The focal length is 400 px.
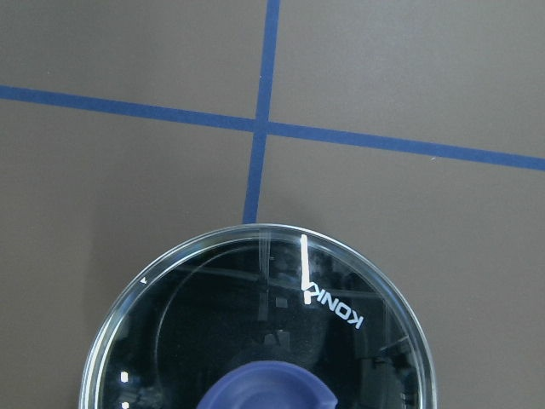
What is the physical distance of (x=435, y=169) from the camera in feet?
1.006

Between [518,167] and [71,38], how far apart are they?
14.17 inches

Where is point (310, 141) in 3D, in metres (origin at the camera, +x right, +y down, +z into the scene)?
(0.029, -0.050, 0.303)

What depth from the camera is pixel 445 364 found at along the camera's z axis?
0.294 m

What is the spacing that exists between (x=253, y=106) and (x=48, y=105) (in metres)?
0.152

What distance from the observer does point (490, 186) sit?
12.14 inches

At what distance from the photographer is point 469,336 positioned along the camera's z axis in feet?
0.974

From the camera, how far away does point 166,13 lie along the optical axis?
30.5 cm

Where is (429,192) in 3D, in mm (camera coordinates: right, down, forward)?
(121, -10, 305)

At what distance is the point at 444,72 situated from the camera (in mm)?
314

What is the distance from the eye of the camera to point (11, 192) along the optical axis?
286 millimetres

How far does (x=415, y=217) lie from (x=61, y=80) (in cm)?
28.6

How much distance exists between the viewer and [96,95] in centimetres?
29.6

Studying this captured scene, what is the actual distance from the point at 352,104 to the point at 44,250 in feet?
0.830

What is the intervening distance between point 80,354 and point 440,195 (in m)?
0.290

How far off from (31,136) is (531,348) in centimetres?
40.7

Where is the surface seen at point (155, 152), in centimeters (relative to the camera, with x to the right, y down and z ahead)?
(-8.7, -4.0, 29.5)

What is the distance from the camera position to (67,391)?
10.86 inches

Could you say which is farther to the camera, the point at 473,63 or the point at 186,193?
the point at 473,63
